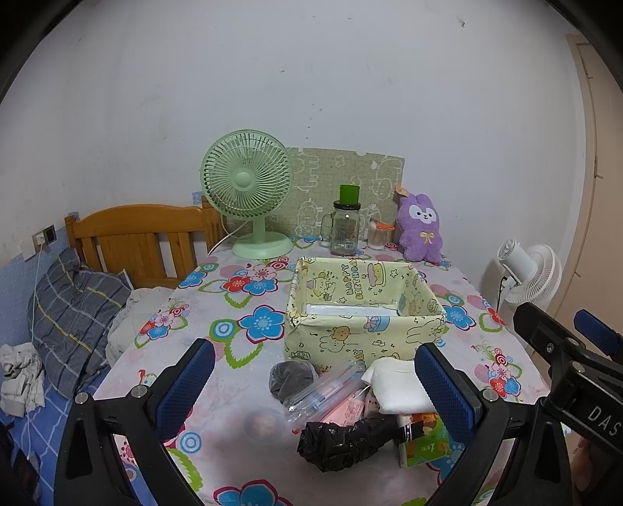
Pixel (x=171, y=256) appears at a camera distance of 78.9 cm.
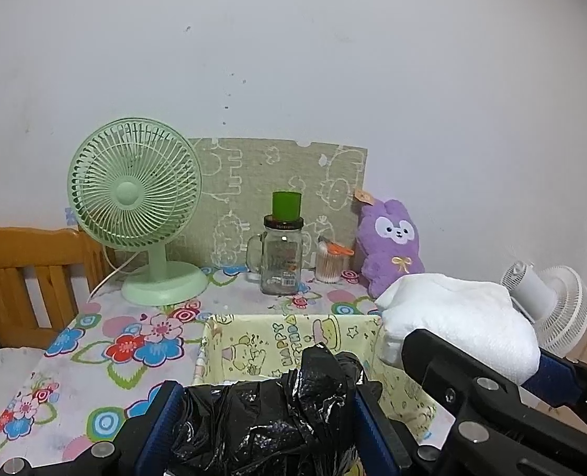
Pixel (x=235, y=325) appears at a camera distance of 32.3 cm.
